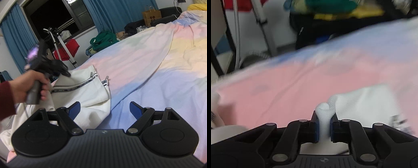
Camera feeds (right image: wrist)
**Question:** For this image, determine the depth of the bedspread located at (302, 82).
**Answer:** 31.5 centimeters

**Question:** The spot at (267, 82) to the spot at (362, 72), how far?
**Answer:** 20.9 centimeters

**Question:** How much farther from the viewer is the spot at (371, 22) than the spot at (267, 82)?
**Answer:** 56.6 centimeters

**Question:** is the spot at (366, 32) behind the spot at (409, 73) depth-wise
Return a boolean.
**Answer:** true

